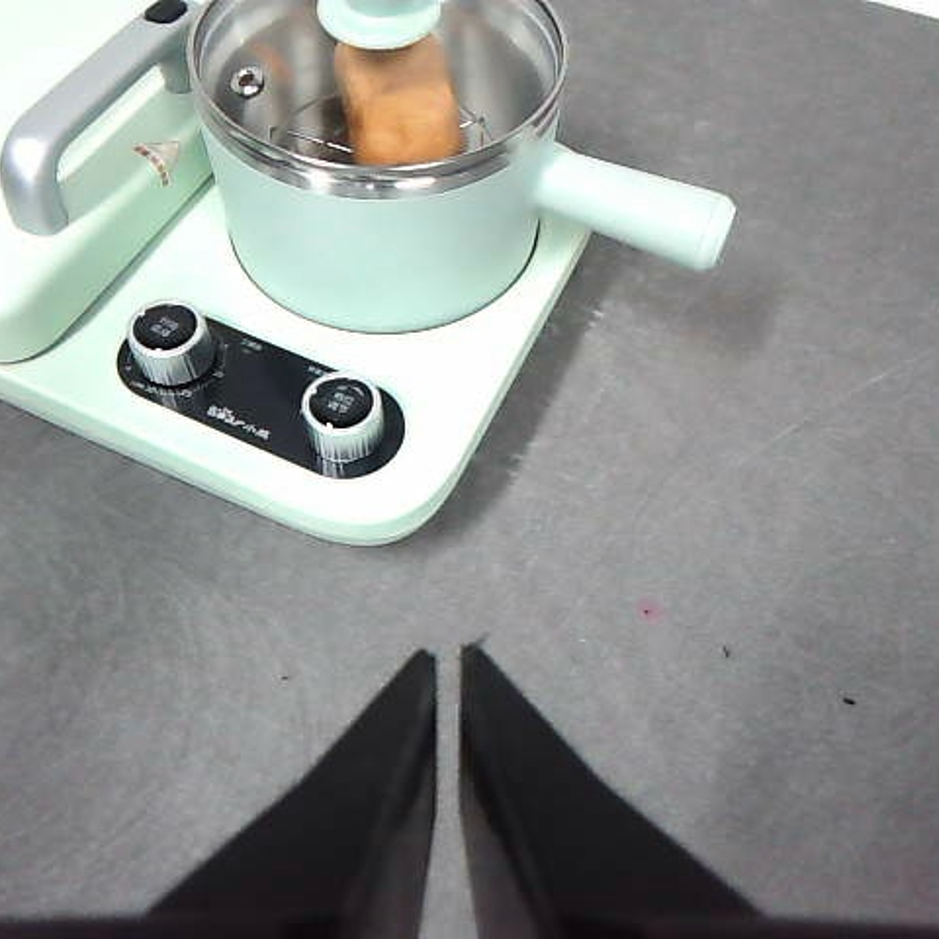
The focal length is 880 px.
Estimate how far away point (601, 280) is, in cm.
49.9
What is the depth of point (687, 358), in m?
0.471
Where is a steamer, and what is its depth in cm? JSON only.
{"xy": [392, 223], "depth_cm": 34.5}
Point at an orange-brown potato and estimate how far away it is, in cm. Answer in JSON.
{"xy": [400, 108], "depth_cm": 36.4}
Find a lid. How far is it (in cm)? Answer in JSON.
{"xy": [478, 59], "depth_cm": 38.9}
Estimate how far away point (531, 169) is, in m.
0.360
